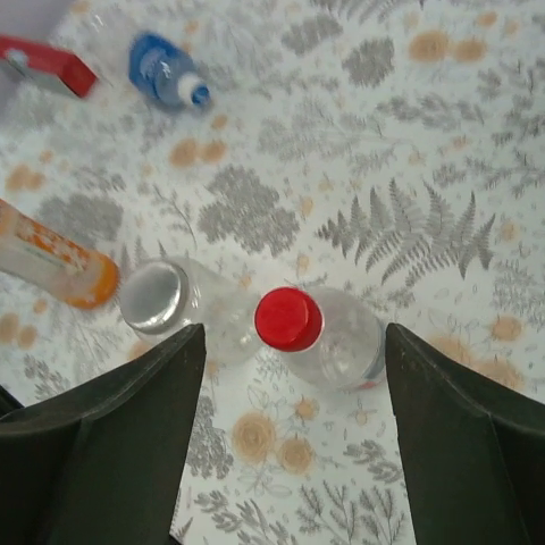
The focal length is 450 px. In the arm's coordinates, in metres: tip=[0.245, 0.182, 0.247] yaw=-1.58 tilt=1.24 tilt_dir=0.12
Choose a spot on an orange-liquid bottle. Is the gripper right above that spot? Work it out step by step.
Orange-liquid bottle: pixel (26, 253)
Spot straight below the gripper: (401, 395)
Error right in the image: about -0.295 m
Error up in the image: about 0.116 m
Image right, in the arm's axes = (cos(yaw), sin(yaw)) = (cos(-1.58), sin(-1.58)) = (-0.009, -1.000)
Image up, in the arm's axes = (-sin(yaw), cos(yaw)) = (1.000, -0.009)
Move = error right * image right + error up * image up = -0.295 * (-0.009, -1.000) + 0.116 * (1.000, -0.009) = (0.119, 0.294) m
New position = tip + move = (0.245, 0.182) + (0.119, 0.294) = (0.364, 0.476) m
Length of the move = sqrt(0.119^2 + 0.294^2) = 0.317 m
Lined up (within 0.02 m)? 0.317 >= 0.02, so no
